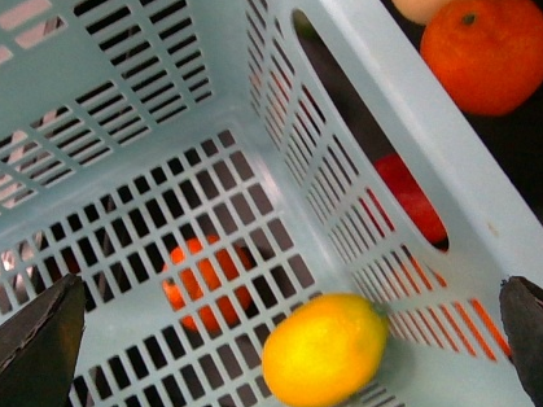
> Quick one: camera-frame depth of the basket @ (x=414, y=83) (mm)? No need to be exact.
The basket @ (x=414, y=83) sits about 159mm away.
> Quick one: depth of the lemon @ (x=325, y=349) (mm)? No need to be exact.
The lemon @ (x=325, y=349) sits about 287mm away.
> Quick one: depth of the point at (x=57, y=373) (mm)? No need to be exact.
The point at (x=57, y=373) sits about 88mm away.
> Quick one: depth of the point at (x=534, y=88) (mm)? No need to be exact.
The point at (x=534, y=88) sits about 368mm away.
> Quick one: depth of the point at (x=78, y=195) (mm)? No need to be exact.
The point at (x=78, y=195) sits about 365mm away.
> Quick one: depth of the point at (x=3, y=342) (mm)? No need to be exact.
The point at (x=3, y=342) sits about 76mm away.
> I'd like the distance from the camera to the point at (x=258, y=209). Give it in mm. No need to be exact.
About 369mm from the camera.
